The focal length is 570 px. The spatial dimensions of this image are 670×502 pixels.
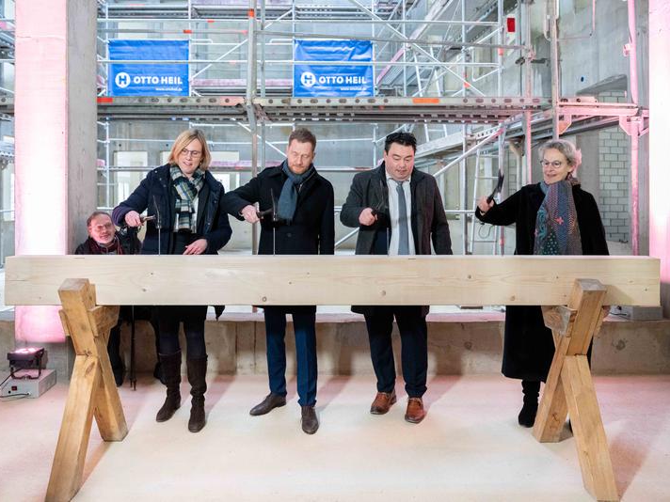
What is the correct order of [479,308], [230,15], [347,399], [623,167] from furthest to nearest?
[230,15] > [623,167] > [479,308] > [347,399]

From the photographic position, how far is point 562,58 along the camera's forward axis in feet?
23.1

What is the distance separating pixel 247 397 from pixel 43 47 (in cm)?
247

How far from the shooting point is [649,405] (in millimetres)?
3255

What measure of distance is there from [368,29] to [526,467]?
918cm

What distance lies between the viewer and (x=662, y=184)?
384 cm

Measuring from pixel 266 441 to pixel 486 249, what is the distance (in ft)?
23.6

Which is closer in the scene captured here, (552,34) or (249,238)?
(552,34)

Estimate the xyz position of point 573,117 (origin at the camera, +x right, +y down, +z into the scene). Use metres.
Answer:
(2.02, -1.13, 4.77)

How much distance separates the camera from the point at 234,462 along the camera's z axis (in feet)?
8.04

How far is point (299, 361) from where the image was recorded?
9.57ft

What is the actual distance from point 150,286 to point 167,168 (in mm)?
851

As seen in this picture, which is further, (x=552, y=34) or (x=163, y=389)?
(x=552, y=34)

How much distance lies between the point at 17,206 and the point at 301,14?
723cm

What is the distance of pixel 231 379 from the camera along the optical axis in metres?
3.73

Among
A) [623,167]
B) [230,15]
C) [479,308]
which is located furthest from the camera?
[230,15]

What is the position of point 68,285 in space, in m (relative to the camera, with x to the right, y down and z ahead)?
(-1.05, 0.14, 2.24)

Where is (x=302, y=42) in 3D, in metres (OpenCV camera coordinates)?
(-0.35, -2.28, 6.19)

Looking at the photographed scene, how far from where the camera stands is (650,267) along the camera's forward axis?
230 cm

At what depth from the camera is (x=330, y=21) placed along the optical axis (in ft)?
28.8

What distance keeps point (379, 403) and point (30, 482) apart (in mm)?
1666

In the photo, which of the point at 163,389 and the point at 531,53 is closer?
the point at 163,389

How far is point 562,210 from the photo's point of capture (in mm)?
2679
